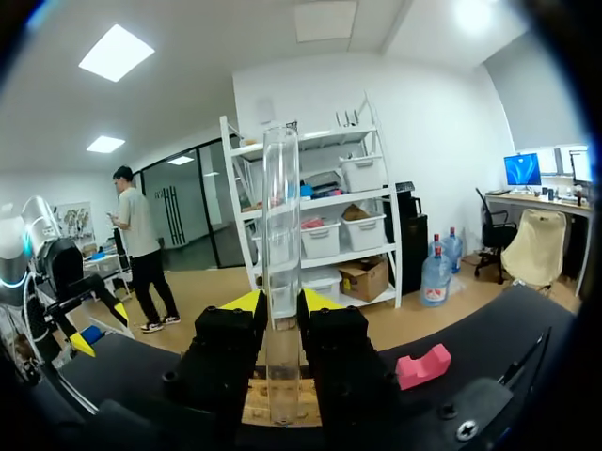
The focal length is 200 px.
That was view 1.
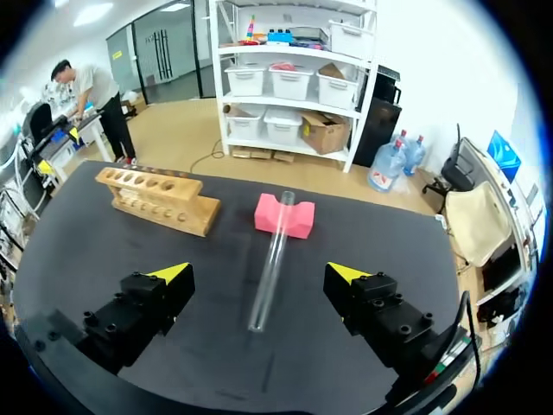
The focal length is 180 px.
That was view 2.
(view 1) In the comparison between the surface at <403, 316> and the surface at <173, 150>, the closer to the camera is the surface at <403, 316>.
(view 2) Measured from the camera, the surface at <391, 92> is 1.09 m away.
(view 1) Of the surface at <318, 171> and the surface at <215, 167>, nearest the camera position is the surface at <318, 171>.
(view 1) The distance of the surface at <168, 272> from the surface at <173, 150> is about 2.50 m.
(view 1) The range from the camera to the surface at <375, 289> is 1.37 m.
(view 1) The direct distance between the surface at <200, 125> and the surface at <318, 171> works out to 2.59 m.
